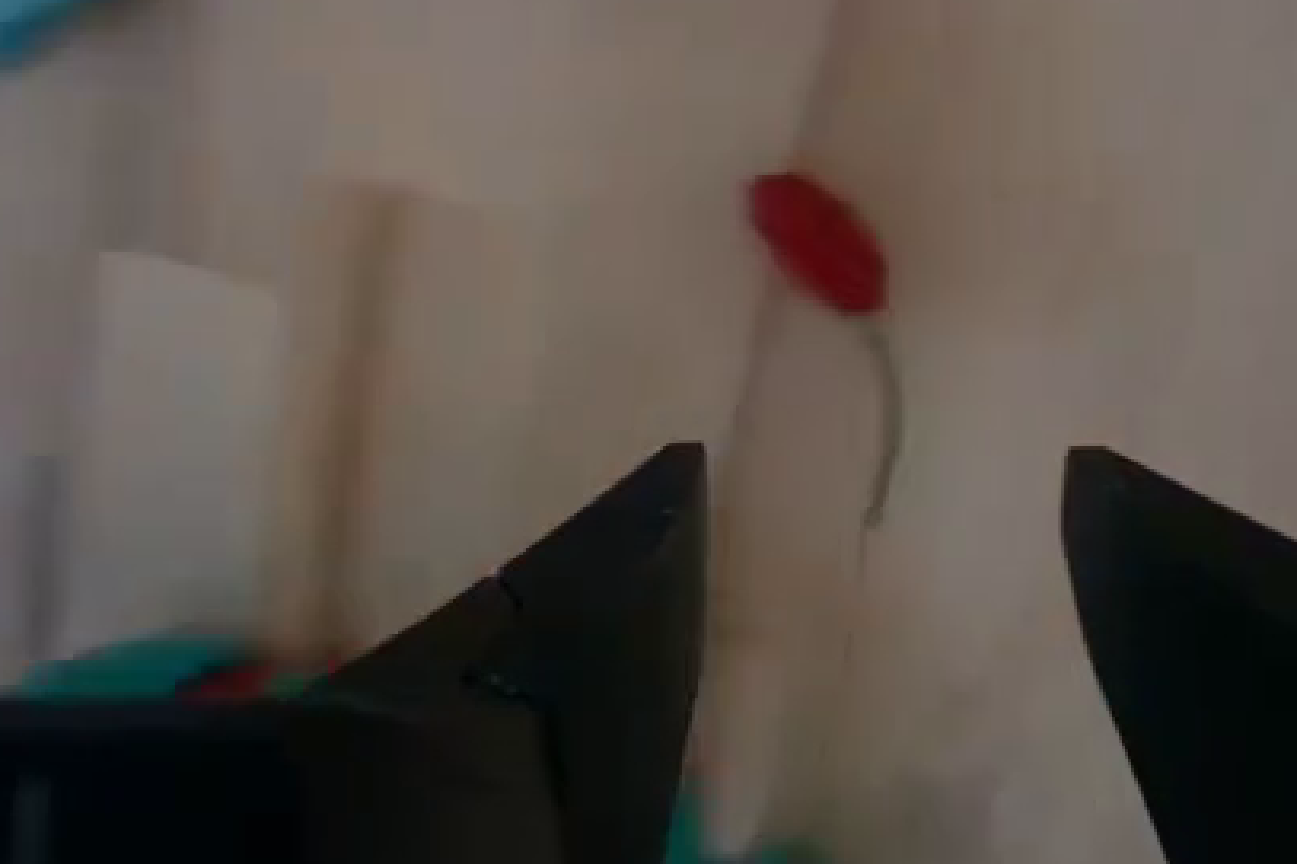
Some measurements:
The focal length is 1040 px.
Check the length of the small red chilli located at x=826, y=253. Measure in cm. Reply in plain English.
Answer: The overall length of the small red chilli located at x=826, y=253 works out to 3.3 cm.
